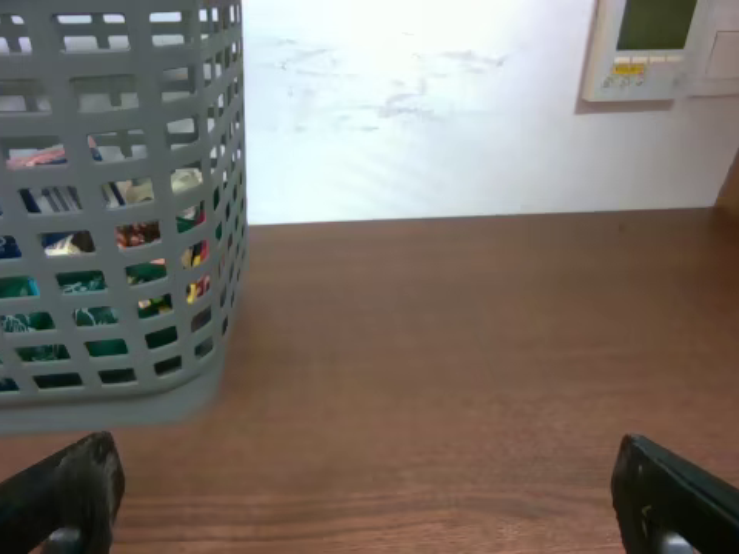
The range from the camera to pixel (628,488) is 9 cm.
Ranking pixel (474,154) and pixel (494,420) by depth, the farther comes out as pixel (474,154).
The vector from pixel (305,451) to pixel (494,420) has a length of 13 cm.
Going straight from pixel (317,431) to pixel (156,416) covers 11 cm.
